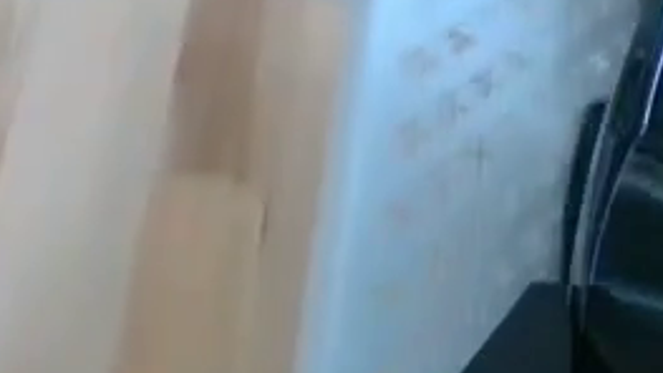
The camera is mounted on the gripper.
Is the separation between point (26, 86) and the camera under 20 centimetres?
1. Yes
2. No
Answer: 2
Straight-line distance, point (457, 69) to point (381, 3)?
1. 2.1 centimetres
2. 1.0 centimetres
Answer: 1
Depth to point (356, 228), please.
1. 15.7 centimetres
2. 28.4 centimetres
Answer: 1
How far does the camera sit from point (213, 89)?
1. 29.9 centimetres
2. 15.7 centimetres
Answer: 1
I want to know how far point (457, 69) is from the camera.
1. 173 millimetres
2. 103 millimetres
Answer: 1
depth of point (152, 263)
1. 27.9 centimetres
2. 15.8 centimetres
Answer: 1
